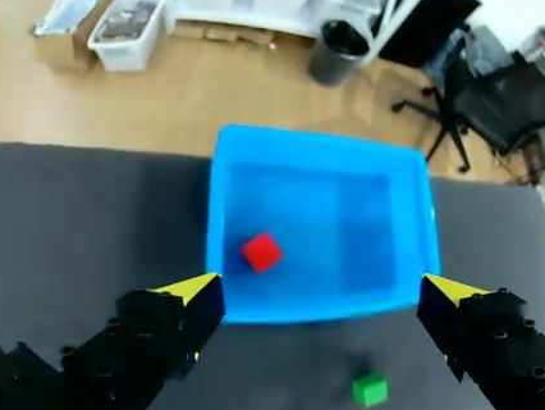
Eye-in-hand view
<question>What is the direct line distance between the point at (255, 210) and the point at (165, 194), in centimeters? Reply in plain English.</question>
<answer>From the point at (255, 210) to the point at (165, 194) it is 10.1 centimeters.</answer>
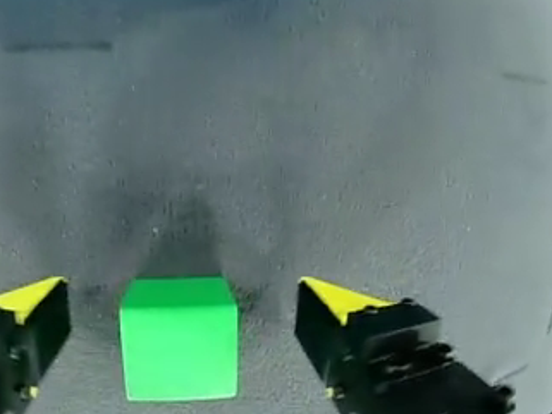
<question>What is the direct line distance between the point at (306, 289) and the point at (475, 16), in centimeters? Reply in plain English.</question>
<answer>From the point at (306, 289) to the point at (475, 16) it is 14.2 centimeters.</answer>
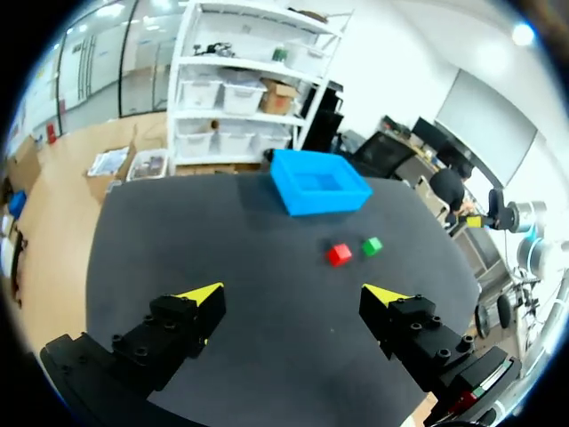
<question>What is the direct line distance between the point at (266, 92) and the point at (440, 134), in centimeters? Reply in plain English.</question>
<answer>From the point at (266, 92) to the point at (440, 134) it is 265.4 centimeters.</answer>
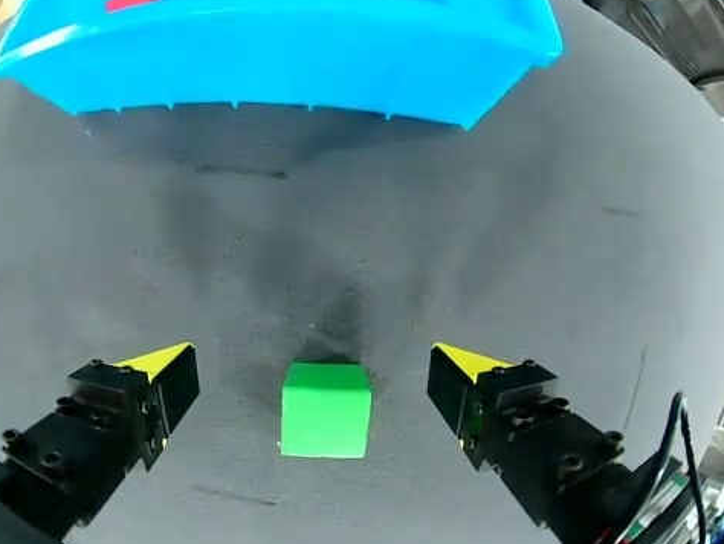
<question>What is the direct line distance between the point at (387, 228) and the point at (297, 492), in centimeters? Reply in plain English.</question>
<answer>From the point at (387, 228) to the point at (297, 492) it is 13.0 centimeters.</answer>
